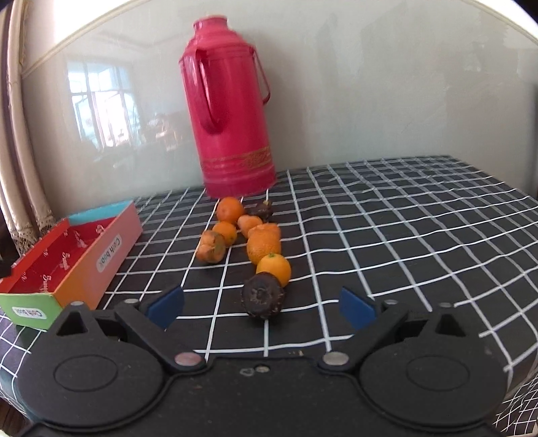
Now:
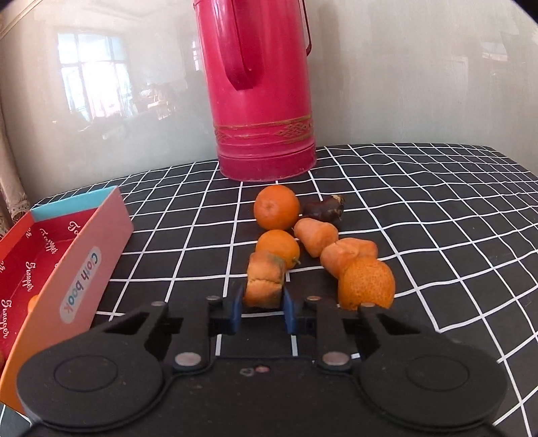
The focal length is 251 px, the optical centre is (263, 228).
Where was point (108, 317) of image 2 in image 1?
[123, 274]
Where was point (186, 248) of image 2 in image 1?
[175, 238]
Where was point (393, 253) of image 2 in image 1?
[301, 234]
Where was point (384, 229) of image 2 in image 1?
[303, 222]
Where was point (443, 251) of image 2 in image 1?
[343, 233]
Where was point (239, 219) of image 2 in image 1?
[211, 221]
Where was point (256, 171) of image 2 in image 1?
[228, 191]
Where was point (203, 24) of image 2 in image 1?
[187, 86]
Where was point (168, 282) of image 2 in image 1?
[161, 255]
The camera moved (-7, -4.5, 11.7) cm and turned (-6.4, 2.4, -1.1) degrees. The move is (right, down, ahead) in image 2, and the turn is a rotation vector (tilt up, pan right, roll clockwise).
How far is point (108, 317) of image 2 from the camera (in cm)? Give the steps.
In image 1: (123, 274)
Lens distortion: too large to triangulate
Depth: about 15.8 cm
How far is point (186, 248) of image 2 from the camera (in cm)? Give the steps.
In image 1: (175, 238)
Lens distortion: small
With the camera's turn undone = (175, 238) rotated by (6.4, -2.4, 1.1) degrees = (163, 208)
Shift in y = 208 - 248 = -40 px
Pixels from centre = 208 - 228 = -20 px
Depth = (focal length * move down - pixels from centre * move ahead) / shift = (251 * (-4.5) - (-20) * 11.7) / (-40) = (-1129.5 - (-234)) / (-40) = -895.5 / (-40) = 22.4 cm
